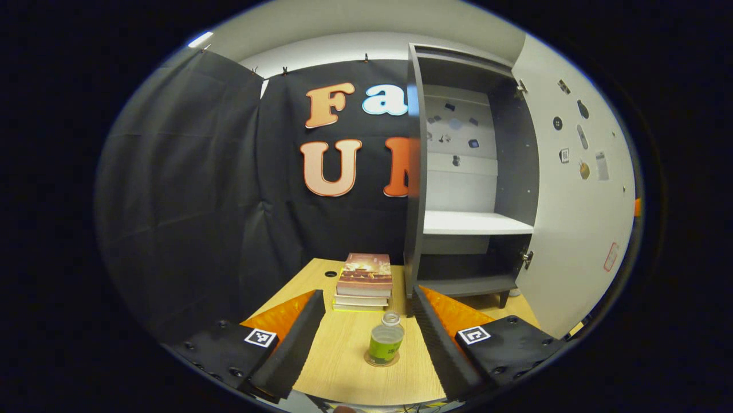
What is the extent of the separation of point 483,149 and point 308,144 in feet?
2.897

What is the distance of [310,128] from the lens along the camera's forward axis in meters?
0.926

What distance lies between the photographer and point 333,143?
0.920 m

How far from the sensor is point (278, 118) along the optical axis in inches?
36.27

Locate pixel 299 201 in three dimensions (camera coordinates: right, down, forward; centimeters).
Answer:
(-37.4, -3.7, 101.1)

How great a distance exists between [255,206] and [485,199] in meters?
1.180

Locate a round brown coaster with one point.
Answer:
[393,362]

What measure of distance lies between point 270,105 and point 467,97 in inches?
44.53

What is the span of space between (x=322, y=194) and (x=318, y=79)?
0.854 metres

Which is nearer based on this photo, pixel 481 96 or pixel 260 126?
pixel 481 96

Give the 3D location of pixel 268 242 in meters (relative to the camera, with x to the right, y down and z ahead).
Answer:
(-0.575, 0.242, 0.967)

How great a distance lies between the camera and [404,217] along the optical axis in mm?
891

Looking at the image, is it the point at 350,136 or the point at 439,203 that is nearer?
the point at 439,203

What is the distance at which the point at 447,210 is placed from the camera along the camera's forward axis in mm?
677

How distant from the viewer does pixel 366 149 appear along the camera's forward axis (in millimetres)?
888

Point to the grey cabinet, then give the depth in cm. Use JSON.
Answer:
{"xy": [467, 189], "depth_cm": 64.9}

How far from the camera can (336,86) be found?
856mm

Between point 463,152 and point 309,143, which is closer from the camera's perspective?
point 463,152

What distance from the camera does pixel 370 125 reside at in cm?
86.7
